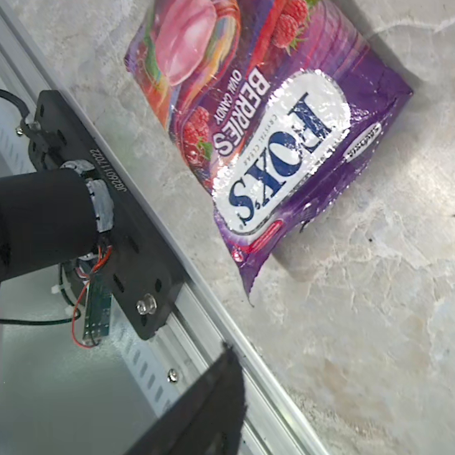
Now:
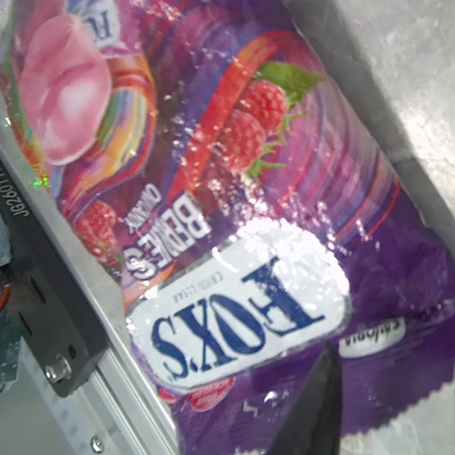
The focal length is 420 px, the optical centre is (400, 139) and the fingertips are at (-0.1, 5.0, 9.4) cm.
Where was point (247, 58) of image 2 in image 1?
out of view
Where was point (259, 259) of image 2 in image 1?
[297, 96]
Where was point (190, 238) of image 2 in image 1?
[258, 99]
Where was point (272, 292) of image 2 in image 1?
[305, 117]
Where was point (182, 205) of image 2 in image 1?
[253, 75]
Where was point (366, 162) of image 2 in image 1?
[350, 32]
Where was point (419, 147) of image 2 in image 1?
[377, 26]
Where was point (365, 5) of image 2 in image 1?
out of view
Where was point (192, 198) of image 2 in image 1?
[259, 69]
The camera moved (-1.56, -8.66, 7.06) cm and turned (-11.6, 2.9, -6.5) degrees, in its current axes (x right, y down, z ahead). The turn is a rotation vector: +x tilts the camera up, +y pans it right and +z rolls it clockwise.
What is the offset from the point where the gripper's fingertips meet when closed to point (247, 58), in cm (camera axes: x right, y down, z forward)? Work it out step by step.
Same point in image 1: out of view, so can't triangulate
Depth by eye ~ 9.2 cm
Right of the camera = (x - centre x) * depth / focal length = (247 - 400) * 9.2 / 420 = -3.4 cm
Down from the camera = (y - centre y) * depth / focal length = (58 - 139) * 9.2 / 420 = -1.8 cm
From the fingertips = (right, down, depth) - fingertips = (-3.4, -1.8, 9.2) - (-0.1, 5.0, 9.4) = (-3.3, -6.8, -0.2) cm
Between the fingers? no
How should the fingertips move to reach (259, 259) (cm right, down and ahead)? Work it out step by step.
Same point in image 1: (297, 96)
Lens distortion: small
Corrected for the turn = (297, 96) rotated by (11.6, -2.9, 6.5) degrees = (280, -8)
Disparity in y = -8 - 259 = -267 px
Pixels from centre = -8 - 139 = -147 px
Depth = (focal length * move down - pixels from centre * move ahead) / disparity = (420 * (-8.66) - (-147) * 7.06) / (-267) = (-3637.2 - (-1037.82)) / (-267) = -2599.38 / (-267) = 9.7 cm
Right of the camera ~ -3.2 cm
Down from the camera ~ 2.6 cm
From the fingertips = (right, down, depth) - fingertips = (-3.2, 2.6, 9.7) - (-0.1, 5.0, 9.4) = (-3.1, -2.4, 0.3) cm
Between the fingers? no
